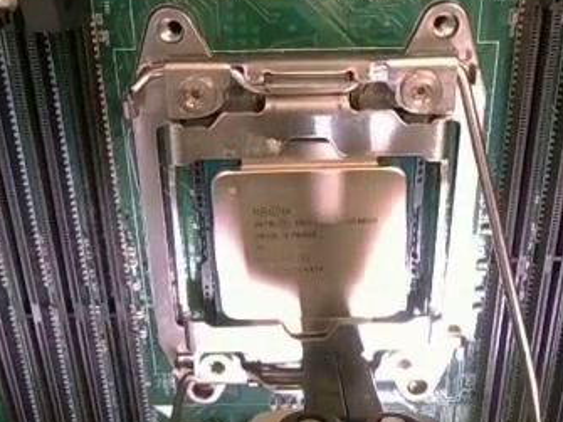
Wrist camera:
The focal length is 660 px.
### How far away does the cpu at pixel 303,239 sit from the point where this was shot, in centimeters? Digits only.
14.9

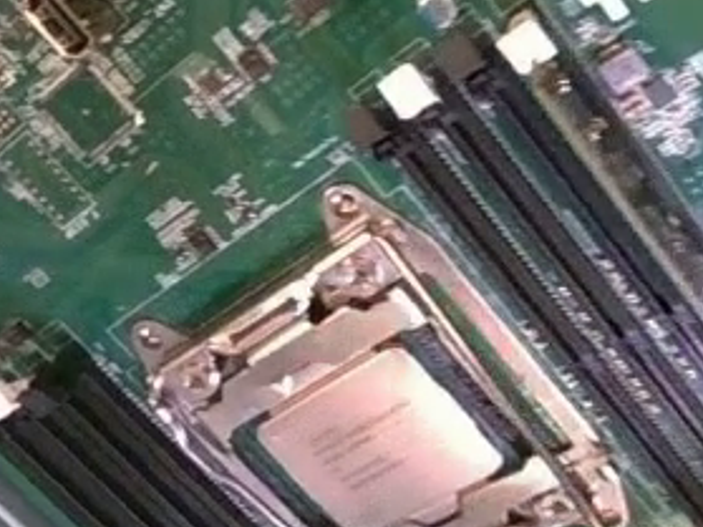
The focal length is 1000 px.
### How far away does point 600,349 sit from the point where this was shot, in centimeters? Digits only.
20.3

